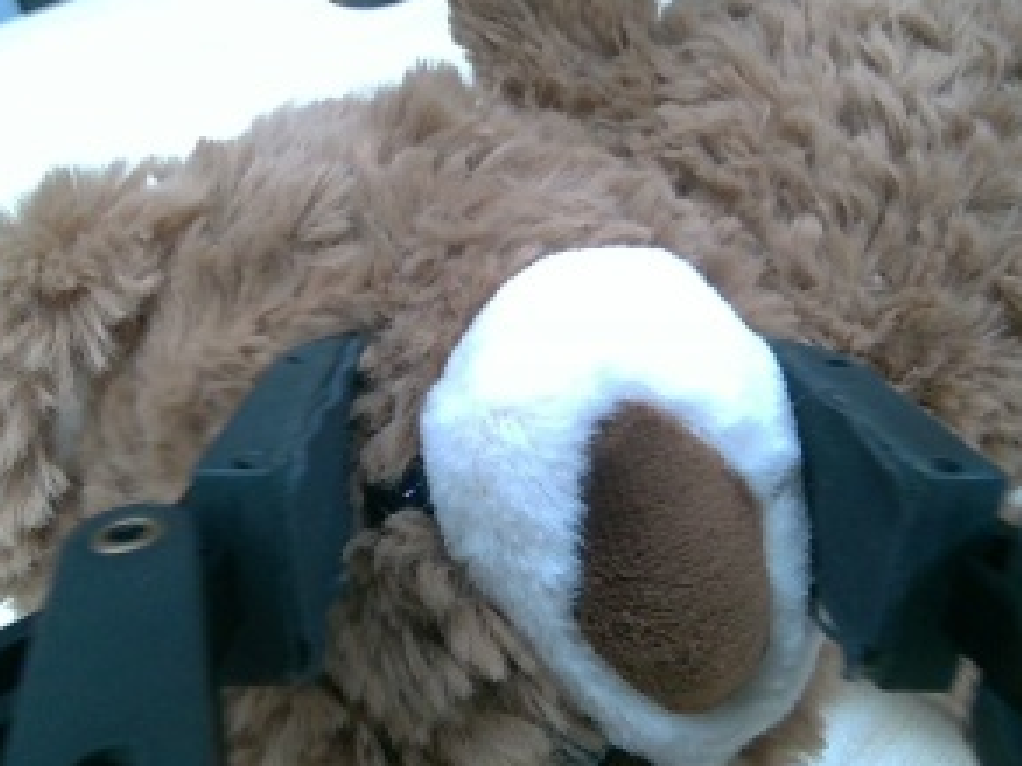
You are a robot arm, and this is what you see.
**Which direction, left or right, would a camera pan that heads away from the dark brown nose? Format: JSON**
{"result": "left"}

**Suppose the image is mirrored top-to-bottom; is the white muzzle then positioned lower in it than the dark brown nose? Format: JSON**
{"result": "yes"}

